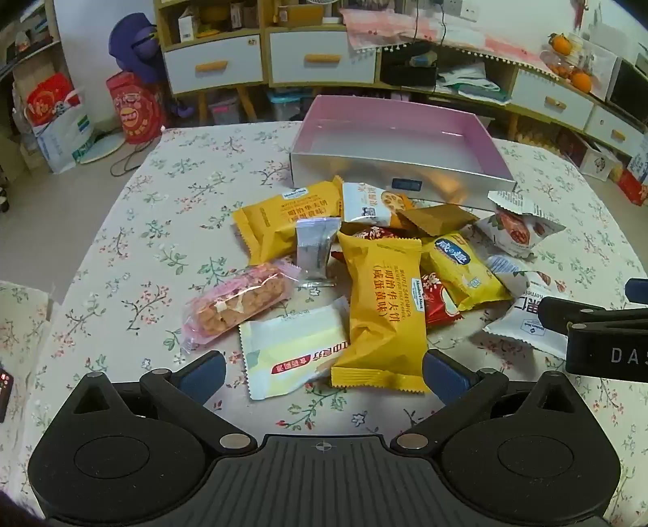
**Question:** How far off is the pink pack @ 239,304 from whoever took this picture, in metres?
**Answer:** 0.208 m.

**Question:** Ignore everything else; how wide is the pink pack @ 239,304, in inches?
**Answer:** 1.3 in wide.

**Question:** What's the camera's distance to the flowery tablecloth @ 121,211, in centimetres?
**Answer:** Looks like 31.8 cm.

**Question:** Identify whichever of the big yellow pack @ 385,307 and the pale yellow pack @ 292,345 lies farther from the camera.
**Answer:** Looks like the pale yellow pack.

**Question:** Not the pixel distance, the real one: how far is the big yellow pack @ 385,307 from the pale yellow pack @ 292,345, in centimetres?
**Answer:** ~7.1 cm

